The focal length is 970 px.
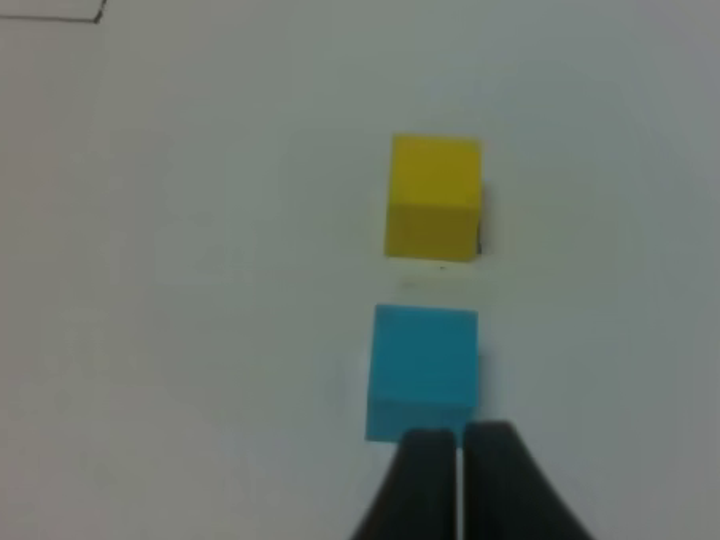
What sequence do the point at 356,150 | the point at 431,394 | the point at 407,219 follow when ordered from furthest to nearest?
the point at 356,150
the point at 407,219
the point at 431,394

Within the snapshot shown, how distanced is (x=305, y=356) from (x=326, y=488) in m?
0.06

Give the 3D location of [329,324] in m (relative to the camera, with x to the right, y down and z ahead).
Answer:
(-0.013, 0.023, 0.413)

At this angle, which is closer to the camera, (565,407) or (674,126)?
(565,407)

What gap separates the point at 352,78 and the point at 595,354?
194 mm

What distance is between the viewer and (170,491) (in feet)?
1.21

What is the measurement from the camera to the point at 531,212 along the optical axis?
17.75 inches

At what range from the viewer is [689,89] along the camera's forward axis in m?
0.50

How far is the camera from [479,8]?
0.54 meters

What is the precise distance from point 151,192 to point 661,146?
25.0cm

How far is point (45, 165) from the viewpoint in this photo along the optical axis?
460mm

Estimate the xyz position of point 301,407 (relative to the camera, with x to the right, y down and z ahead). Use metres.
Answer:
(-0.023, 0.055, 0.390)

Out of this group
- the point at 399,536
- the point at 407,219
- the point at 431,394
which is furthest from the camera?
the point at 407,219

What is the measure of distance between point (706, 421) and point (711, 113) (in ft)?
0.59

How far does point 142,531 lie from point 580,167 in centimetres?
25.9

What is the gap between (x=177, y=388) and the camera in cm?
39.4

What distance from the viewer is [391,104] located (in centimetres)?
49.0

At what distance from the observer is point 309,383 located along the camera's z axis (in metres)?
0.40

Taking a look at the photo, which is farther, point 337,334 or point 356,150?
point 356,150

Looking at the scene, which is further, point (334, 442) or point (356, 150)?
point (356, 150)

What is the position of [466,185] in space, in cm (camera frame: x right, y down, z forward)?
(4.5, -3.6, 40.6)

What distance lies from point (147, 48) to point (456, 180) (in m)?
0.20

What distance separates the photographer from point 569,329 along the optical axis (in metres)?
0.41
